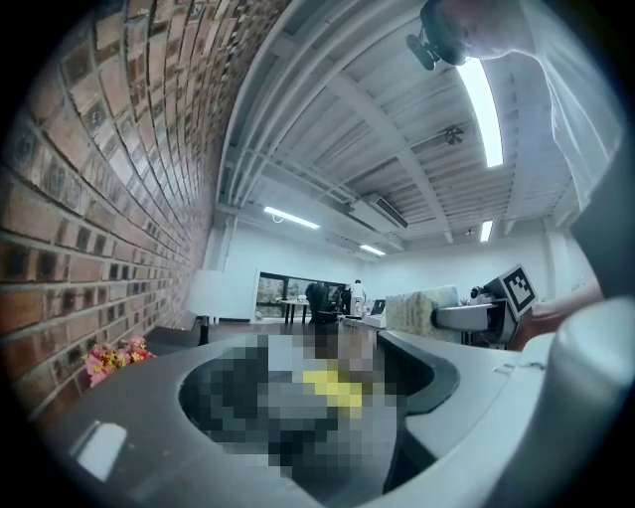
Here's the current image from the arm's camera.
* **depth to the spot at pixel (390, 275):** 4147 millimetres
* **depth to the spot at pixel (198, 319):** 2584 millimetres
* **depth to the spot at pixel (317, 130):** 1634 millimetres
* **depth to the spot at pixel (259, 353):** 72 millimetres
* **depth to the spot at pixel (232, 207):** 2826 millimetres
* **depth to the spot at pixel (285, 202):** 3148 millimetres
